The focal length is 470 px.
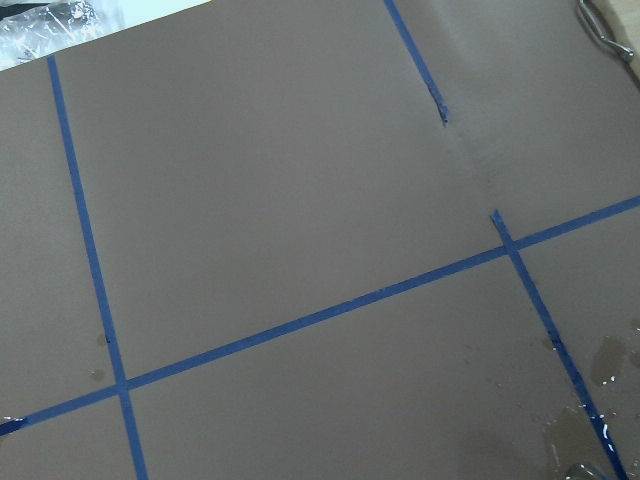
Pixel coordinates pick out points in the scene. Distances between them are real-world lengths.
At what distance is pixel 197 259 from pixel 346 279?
153 mm

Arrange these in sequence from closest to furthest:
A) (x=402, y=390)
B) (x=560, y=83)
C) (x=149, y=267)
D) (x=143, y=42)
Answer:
(x=402, y=390)
(x=149, y=267)
(x=560, y=83)
(x=143, y=42)

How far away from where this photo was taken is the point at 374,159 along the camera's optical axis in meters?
0.49

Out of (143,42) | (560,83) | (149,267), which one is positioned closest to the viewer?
(149,267)

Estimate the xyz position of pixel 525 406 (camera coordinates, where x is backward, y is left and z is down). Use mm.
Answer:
(-420, -186, 148)

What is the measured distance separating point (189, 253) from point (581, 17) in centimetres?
50.9

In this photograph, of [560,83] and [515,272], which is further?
[560,83]

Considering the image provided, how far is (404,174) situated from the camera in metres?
0.49

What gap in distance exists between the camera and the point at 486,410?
16.59 inches

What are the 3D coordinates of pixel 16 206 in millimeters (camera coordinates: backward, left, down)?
(-498, 327, -39)

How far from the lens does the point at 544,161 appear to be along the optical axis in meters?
0.48

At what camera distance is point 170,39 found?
1.789ft

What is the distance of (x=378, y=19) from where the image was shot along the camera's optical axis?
0.54m

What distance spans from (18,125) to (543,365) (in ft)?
2.00

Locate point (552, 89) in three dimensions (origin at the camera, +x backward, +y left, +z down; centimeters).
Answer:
(-50.3, -25.1, -16.6)

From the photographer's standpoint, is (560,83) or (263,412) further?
(560,83)

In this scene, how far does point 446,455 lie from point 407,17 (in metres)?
0.47

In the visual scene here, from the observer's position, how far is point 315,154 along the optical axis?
1.630 ft

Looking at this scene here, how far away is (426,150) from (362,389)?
0.25 metres

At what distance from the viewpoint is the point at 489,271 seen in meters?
0.46

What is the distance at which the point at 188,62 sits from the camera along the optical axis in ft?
1.76

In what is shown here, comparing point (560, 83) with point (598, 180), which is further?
point (560, 83)

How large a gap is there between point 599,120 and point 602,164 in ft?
0.17
